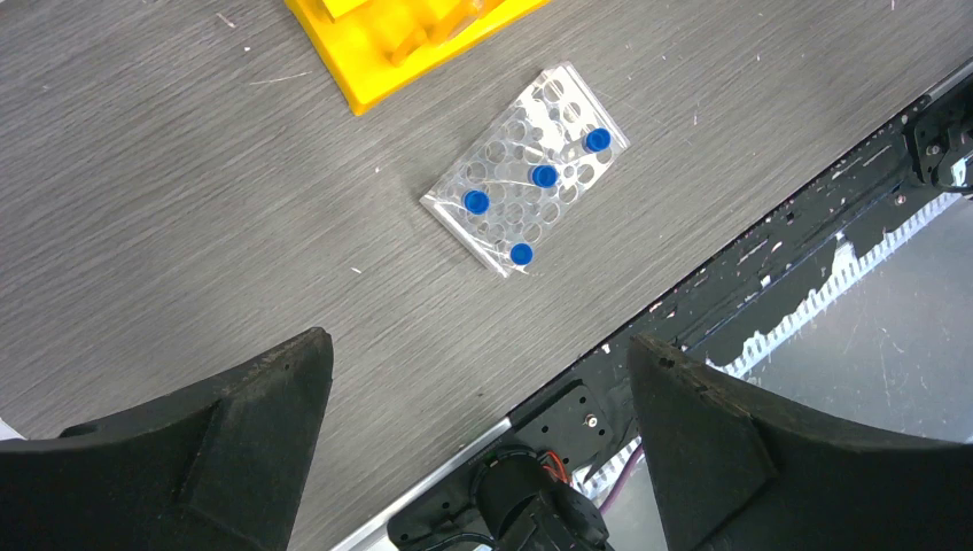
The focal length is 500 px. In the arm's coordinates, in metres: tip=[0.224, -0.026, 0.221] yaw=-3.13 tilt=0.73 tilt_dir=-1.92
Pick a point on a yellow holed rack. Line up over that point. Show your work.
Yellow holed rack: at (383, 40)
Spot straight below the gripper: (389, 247)
Gap right in the image ~ -0.002 m
Gap up in the image ~ 0.130 m
Image right, in the arm's axes = (cos(yaw), sin(yaw)) = (cos(-3.13), sin(-3.13)) = (-1.000, -0.012)
Image up, in the arm's axes = (-sin(yaw), cos(yaw)) = (0.012, -1.000)
Move = gap right * image right + gap up * image up = -0.002 * (-1.000, -0.012) + 0.130 * (0.012, -1.000) = (0.004, -0.130) m
Target = tip + move = (0.224, -0.026) + (0.004, -0.130) = (0.228, -0.156) m
Distance to move = sqrt(0.004**2 + (-0.130)**2) = 0.130 m
Lined up to begin with (within 0.02 m)? 0.130 >= 0.02, so no
